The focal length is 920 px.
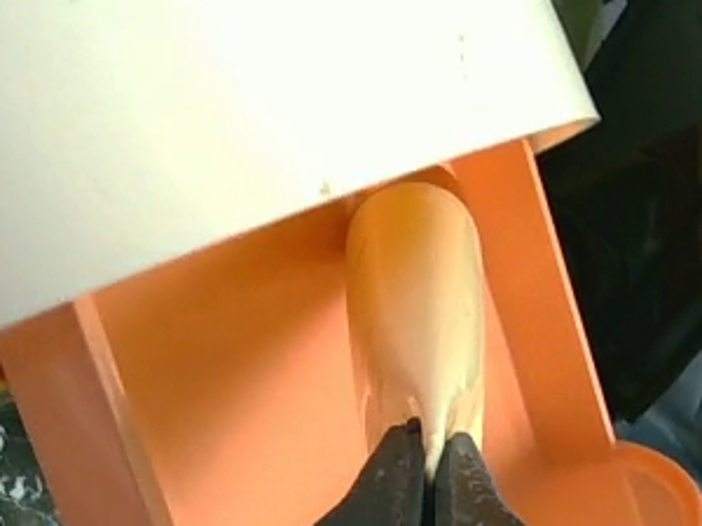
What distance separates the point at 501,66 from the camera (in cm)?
18.6

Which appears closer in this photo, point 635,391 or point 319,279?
point 319,279

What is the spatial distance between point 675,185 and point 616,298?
5.7cm

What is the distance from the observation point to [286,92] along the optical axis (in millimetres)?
152

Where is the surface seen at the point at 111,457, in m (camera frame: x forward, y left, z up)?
(0.154, 0.040, -0.032)

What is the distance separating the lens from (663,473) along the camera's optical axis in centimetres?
27.4

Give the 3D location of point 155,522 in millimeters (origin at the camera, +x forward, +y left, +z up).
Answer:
(152, 32, -43)

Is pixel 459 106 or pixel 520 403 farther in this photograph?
pixel 520 403

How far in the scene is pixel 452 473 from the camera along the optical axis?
0.376 ft

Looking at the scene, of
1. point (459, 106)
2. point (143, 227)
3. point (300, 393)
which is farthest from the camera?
point (300, 393)

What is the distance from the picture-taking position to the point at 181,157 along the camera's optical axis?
0.475 feet

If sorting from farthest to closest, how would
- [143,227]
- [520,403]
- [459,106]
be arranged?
[520,403] → [459,106] → [143,227]

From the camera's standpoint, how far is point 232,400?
0.209 m

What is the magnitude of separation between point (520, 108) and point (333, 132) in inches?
2.00

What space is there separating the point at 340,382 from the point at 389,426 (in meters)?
0.091

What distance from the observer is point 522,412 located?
0.311m

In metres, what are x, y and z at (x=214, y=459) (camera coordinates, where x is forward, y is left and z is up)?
(0.201, 0.030, -0.043)

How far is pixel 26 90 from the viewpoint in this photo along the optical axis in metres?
0.143

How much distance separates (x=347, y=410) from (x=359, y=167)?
99 mm

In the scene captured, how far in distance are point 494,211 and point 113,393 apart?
0.593ft

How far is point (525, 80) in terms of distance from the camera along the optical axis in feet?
0.629

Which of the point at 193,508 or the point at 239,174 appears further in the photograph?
the point at 193,508

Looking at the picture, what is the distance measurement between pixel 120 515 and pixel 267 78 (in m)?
0.077
